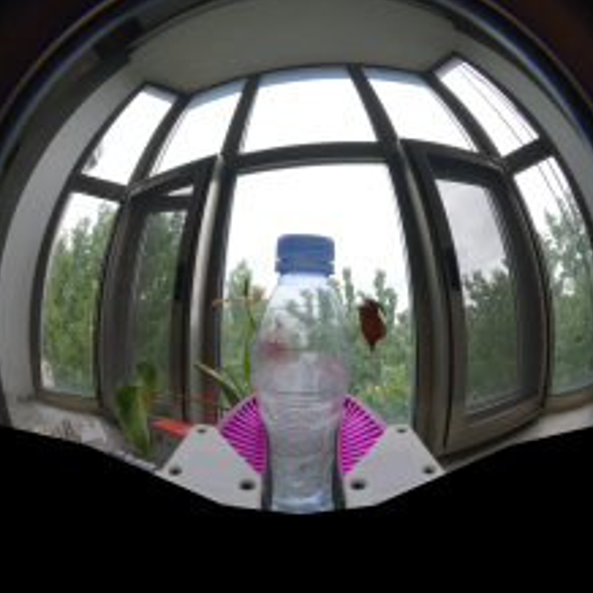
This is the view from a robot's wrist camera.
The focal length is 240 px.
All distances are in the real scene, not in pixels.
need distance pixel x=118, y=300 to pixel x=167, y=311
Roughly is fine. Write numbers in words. three hundred forty millimetres
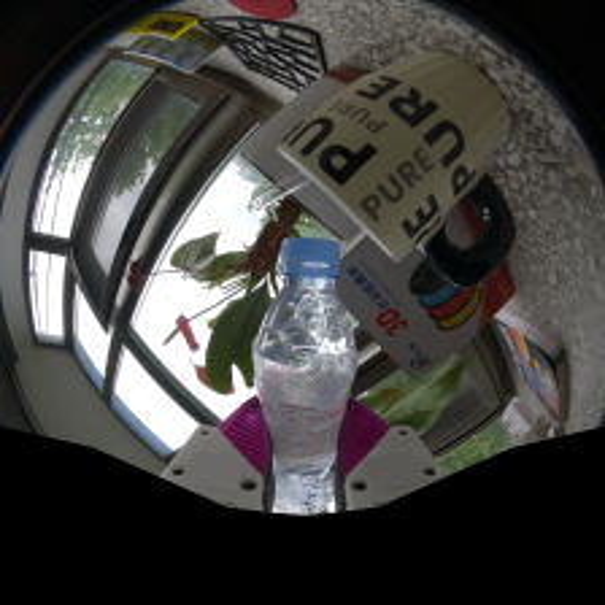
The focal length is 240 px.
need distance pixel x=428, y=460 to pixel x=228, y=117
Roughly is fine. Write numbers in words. seven hundred forty-eight millimetres
